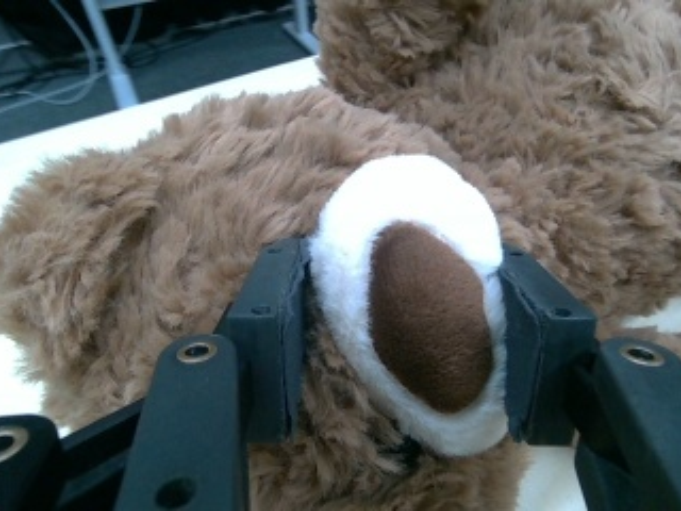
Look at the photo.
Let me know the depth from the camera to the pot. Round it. I'd need a view that shows the pot, and this one doesn't.
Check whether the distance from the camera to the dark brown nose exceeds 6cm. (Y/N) Y
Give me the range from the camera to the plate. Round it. I don't see the plate anywhere in the frame.
